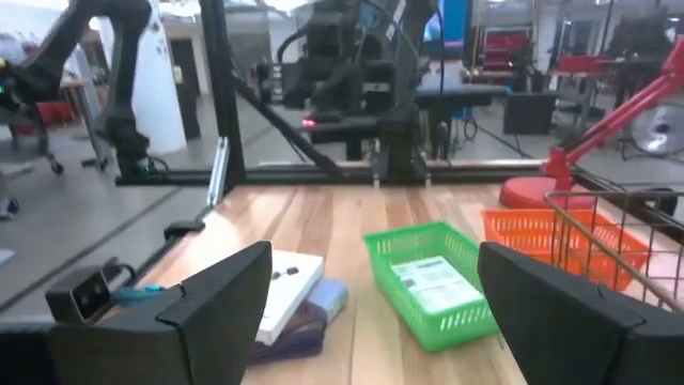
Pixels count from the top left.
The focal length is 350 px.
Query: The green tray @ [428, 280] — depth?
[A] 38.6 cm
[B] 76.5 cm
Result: A
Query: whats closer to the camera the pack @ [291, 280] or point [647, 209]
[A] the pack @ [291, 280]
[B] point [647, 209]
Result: A
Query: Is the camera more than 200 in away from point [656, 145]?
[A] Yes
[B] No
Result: B
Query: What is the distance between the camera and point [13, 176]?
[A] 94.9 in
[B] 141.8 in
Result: B
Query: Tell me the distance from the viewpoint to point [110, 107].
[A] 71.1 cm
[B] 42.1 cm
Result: A
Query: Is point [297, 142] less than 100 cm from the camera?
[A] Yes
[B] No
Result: A
